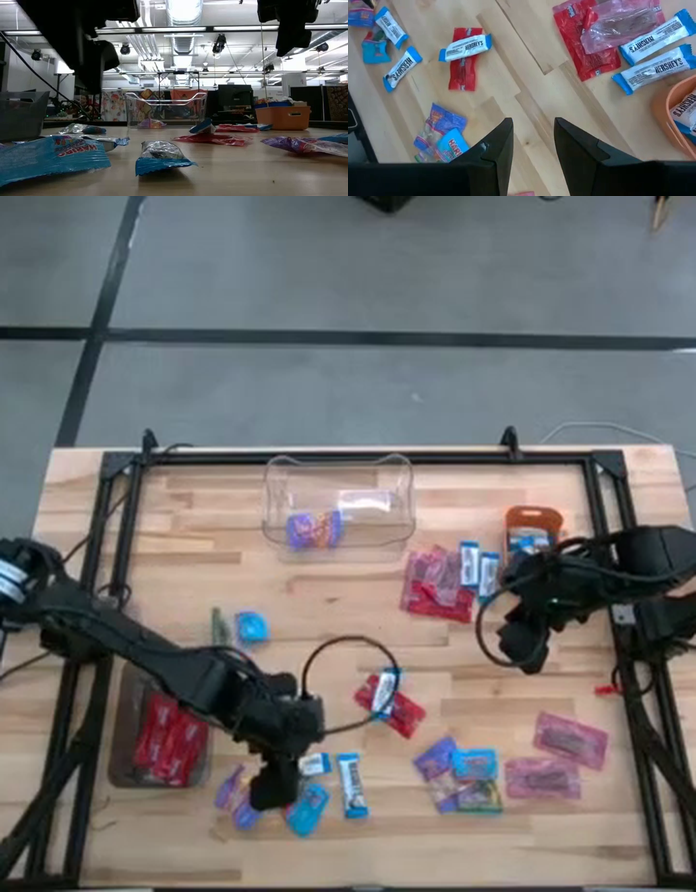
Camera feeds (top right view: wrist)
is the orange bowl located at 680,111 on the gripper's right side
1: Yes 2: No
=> 1
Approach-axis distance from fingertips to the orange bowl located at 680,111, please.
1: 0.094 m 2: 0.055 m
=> 1
